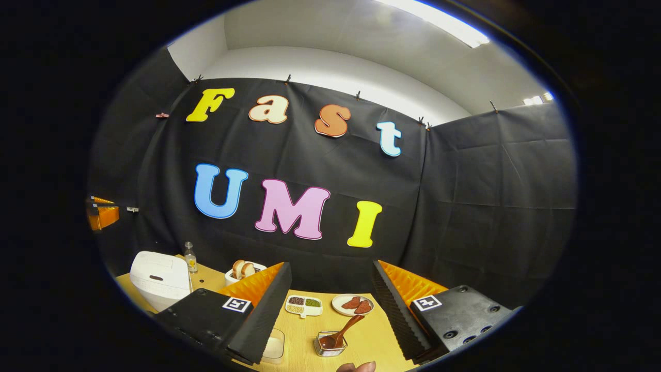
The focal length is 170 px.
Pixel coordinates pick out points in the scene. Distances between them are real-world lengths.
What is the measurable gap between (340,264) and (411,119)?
1.30m

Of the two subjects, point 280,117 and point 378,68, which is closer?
point 280,117

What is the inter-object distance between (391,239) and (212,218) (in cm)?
105.0

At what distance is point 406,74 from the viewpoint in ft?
4.36

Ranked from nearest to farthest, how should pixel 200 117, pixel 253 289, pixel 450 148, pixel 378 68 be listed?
pixel 253 289
pixel 200 117
pixel 450 148
pixel 378 68

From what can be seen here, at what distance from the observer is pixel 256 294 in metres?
0.08

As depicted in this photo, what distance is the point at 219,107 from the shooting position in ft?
2.48

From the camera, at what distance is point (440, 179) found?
929 mm

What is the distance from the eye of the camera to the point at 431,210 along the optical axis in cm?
91.8

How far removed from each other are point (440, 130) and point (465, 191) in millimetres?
613

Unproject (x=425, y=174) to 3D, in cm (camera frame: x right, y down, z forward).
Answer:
(68.2, -12.7, 106.2)

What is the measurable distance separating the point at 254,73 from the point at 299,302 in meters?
1.64

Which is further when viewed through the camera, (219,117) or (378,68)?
(378,68)

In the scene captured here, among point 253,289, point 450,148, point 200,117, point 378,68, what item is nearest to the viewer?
point 253,289

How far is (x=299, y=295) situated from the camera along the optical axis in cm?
63.6

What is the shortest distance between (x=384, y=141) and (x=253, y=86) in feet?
3.28

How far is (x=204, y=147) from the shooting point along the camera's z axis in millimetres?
729

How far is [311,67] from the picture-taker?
3.230 feet

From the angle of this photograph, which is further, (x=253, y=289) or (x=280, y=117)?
(x=280, y=117)

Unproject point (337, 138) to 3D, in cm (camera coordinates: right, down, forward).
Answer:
(4.1, -34.0, 93.5)

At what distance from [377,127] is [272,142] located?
672mm

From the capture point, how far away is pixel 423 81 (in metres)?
1.38

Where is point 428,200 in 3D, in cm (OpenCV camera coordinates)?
(64.8, 8.2, 97.1)
